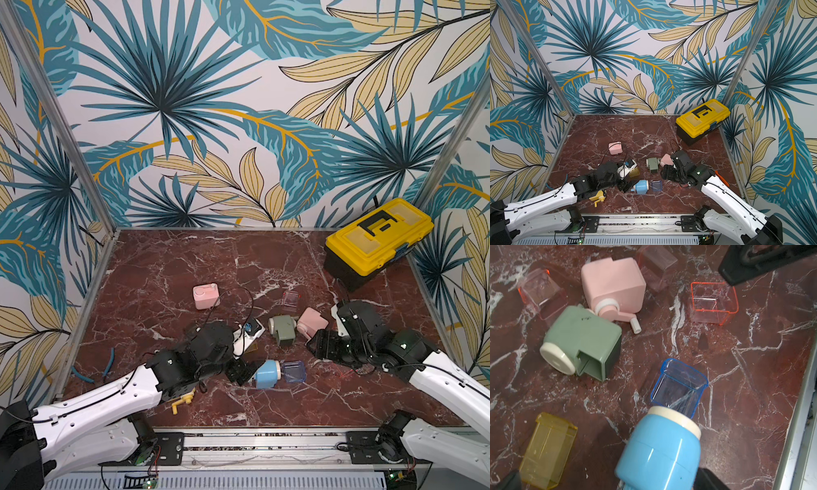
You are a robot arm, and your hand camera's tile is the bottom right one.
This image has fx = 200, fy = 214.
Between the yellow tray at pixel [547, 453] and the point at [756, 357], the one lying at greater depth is the point at [756, 357].
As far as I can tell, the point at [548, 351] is 21 cm from the camera.
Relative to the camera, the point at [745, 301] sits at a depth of 37 cm.
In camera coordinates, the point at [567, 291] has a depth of 31 cm.
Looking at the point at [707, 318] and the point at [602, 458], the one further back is the point at [707, 318].
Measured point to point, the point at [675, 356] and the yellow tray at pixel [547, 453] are 20 cm apart.
